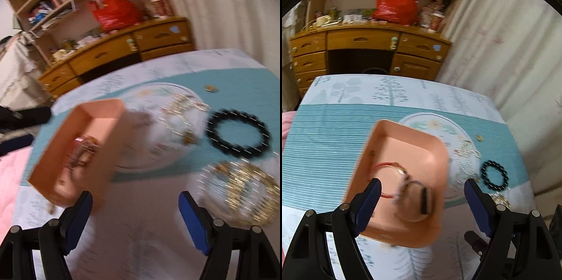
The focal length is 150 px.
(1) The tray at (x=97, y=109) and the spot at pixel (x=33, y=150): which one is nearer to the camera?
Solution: The tray at (x=97, y=109)
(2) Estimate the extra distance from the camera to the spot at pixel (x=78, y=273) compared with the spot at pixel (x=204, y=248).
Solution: 2.2 inches
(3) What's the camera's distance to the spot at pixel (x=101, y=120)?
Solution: 10.9 inches
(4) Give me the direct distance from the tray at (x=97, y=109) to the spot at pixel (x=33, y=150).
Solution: 9.4 inches
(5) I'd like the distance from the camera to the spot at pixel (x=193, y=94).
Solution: 9.5 inches
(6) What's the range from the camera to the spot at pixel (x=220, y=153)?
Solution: 6.3 inches
